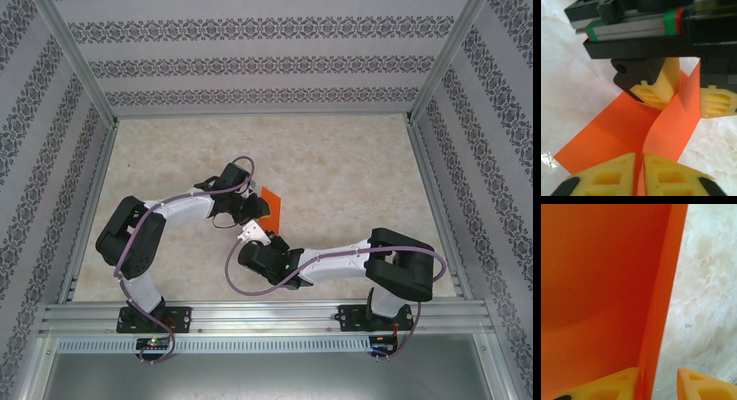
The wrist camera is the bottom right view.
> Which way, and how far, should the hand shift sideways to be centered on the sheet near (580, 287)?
4.4 cm to the left
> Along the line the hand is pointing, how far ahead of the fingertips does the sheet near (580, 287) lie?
2.9 cm
